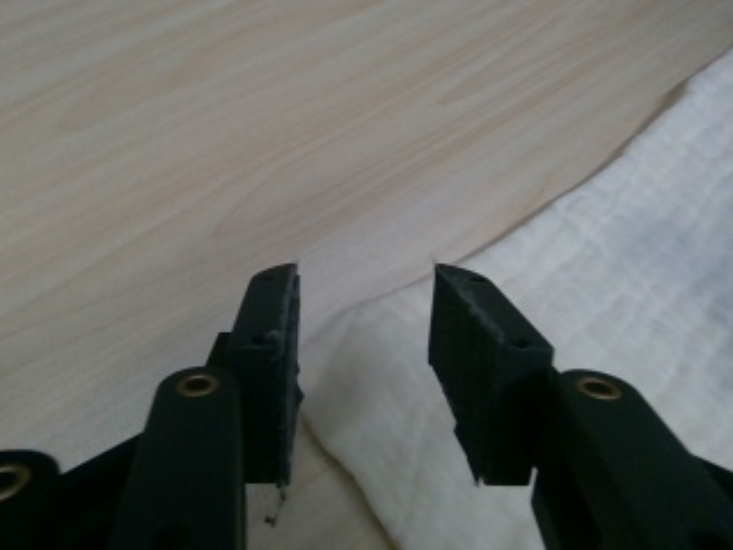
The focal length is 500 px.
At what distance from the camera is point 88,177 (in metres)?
0.158

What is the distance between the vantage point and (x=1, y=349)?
0.129 meters

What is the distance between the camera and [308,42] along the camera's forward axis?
0.202m

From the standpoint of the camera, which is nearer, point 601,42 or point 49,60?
point 49,60

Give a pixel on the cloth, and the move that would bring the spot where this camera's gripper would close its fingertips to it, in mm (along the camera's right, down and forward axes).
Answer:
(637,264), offset (88, -11, 54)

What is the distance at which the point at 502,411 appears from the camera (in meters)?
0.077

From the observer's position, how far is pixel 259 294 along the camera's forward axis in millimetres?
90

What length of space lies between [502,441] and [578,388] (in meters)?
0.014

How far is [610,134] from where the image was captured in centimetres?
19.5

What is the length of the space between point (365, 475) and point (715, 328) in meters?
0.117

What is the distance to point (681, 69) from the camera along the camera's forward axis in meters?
0.219

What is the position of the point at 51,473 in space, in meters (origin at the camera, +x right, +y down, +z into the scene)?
(-0.037, 0.023, 0.055)

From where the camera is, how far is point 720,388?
0.150m

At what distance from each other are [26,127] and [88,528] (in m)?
0.163

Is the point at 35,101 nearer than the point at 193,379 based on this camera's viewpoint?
No

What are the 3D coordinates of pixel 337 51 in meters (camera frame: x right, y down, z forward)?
(-0.012, -0.091, 0.201)

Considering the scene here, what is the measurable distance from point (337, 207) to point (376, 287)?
0.103 feet

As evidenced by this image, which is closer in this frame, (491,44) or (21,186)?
(21,186)
